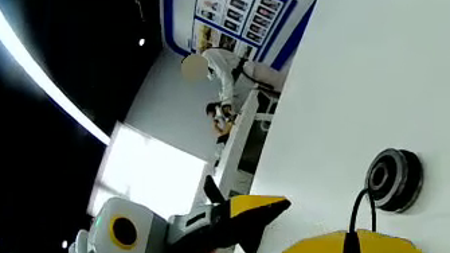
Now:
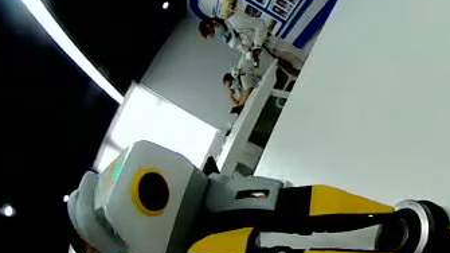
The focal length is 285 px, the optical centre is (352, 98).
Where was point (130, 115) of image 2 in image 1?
[118, 155]
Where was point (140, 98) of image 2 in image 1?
[126, 138]
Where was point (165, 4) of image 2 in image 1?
[142, 41]
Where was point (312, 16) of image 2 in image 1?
[286, 38]
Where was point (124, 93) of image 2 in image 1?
[110, 134]
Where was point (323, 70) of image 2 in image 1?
[304, 80]
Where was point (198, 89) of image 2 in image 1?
[182, 122]
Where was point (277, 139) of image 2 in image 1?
[269, 150]
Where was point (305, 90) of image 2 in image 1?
[290, 102]
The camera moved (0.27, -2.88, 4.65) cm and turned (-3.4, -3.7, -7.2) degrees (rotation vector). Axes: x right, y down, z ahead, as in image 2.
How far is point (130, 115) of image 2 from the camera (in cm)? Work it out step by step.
Same point in image 1: (118, 155)
Lens distortion: too large to triangulate
Depth ≈ 322.9 cm
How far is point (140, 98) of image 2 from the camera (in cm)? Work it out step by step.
Same point in image 1: (126, 138)
Lens distortion: too large to triangulate
Depth ≈ 335.8 cm
